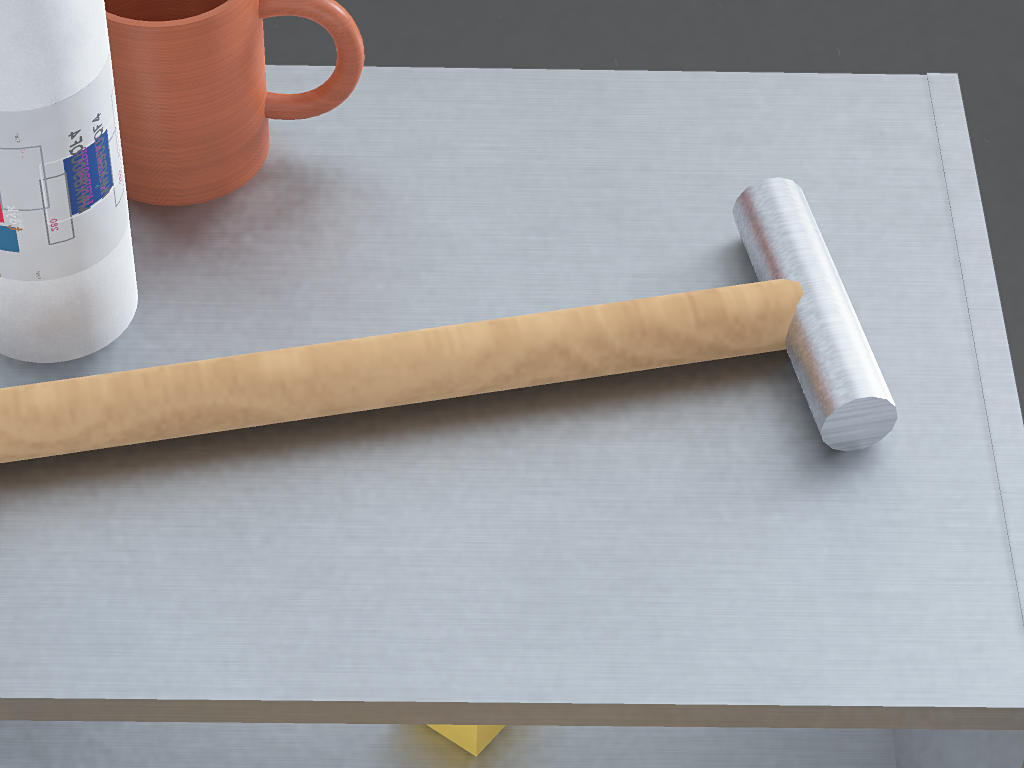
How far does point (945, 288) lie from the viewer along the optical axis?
94.2 centimetres

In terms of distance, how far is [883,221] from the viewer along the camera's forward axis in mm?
965

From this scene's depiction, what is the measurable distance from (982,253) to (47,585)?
0.360 metres

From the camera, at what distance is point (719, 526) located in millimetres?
862

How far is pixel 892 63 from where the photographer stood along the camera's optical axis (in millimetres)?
2722

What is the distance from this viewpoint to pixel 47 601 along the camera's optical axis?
2.737 ft

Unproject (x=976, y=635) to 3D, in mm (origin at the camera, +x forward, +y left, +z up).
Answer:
(834, -149, -81)

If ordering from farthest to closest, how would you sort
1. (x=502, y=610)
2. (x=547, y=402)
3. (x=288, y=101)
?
(x=288, y=101) → (x=547, y=402) → (x=502, y=610)

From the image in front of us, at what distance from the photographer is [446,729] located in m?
1.073

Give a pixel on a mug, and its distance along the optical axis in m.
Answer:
[209, 90], 0.927 m

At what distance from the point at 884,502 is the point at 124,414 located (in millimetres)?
255

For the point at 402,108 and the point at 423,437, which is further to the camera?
the point at 402,108

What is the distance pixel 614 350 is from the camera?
890 mm

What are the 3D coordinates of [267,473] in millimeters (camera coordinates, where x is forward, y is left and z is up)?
(874, 82, -30)

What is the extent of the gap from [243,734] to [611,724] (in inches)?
11.66

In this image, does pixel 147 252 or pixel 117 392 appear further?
pixel 147 252

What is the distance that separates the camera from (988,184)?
2.597 meters

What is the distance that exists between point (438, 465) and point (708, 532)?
0.308 ft
